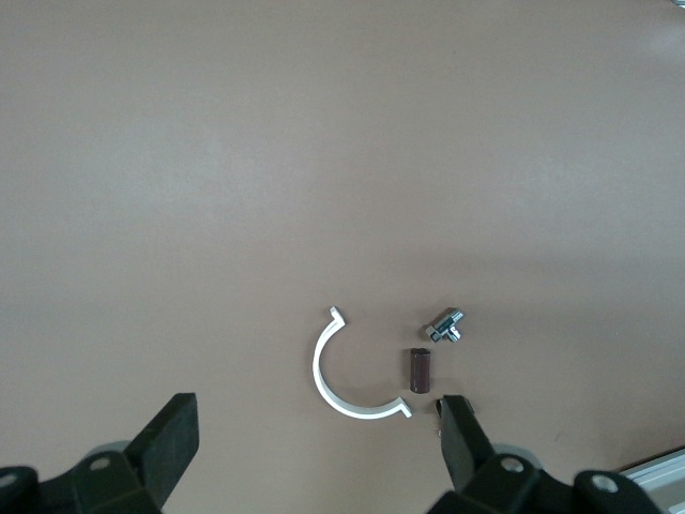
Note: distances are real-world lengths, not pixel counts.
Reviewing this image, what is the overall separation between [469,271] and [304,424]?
1.124ft

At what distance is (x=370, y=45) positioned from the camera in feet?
1.894

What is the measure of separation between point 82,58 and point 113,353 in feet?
1.393

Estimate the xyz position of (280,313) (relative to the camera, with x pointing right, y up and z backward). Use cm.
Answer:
(-9.7, -7.7, -61.8)

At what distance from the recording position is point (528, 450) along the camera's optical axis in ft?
2.131

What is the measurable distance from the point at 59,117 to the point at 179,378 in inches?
16.24

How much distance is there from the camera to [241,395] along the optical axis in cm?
63.1

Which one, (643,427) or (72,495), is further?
(643,427)

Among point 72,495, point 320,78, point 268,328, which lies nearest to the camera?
point 72,495

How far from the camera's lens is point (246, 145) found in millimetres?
589

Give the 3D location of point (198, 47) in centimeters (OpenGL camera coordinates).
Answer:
(-20.5, 29.8, -57.3)

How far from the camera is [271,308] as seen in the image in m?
0.616

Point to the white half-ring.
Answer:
[333, 397]

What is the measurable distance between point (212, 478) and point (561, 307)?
59.9cm

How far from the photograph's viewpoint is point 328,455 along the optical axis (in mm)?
644

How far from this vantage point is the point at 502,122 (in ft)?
1.944

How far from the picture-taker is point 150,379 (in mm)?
625

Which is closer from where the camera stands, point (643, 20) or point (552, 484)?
point (552, 484)
